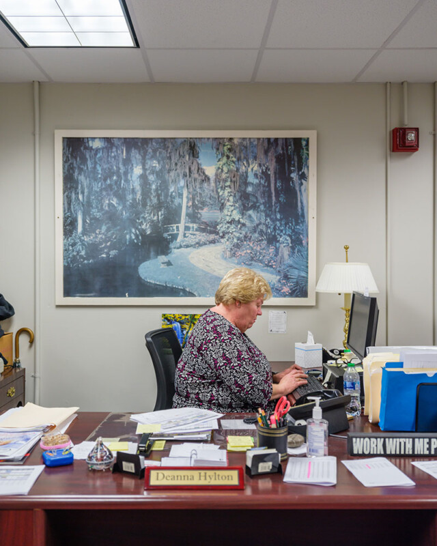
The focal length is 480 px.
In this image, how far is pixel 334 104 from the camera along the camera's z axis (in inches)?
134

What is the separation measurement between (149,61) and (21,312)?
1.90 meters

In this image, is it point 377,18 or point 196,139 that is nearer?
point 377,18

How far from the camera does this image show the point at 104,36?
8.73 feet

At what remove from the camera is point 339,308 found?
341 cm

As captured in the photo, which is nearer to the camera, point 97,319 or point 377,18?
point 377,18

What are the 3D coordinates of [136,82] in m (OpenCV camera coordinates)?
(-0.58, -1.33, 3.34)

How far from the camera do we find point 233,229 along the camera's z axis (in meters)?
3.36

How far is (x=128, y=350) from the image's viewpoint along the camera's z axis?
3371mm

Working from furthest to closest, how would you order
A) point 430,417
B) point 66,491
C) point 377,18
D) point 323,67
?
point 323,67 → point 377,18 → point 430,417 → point 66,491

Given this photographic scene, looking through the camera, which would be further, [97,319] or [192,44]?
[97,319]

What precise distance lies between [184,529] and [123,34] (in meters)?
2.45

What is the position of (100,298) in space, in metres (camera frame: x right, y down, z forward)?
(-0.82, 0.18, 3.33)

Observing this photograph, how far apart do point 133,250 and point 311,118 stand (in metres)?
1.57

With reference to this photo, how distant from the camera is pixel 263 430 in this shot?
1.44m

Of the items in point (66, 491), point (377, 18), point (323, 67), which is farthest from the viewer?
point (323, 67)

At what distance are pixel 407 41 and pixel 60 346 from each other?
2.94 metres

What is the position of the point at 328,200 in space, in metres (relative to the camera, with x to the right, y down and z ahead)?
(0.78, -0.52, 3.40)

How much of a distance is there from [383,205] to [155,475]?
8.91 ft

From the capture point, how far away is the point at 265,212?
132 inches

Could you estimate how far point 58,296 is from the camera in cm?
333

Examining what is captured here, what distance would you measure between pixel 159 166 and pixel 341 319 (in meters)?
1.69

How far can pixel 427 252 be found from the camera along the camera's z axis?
3.41 meters
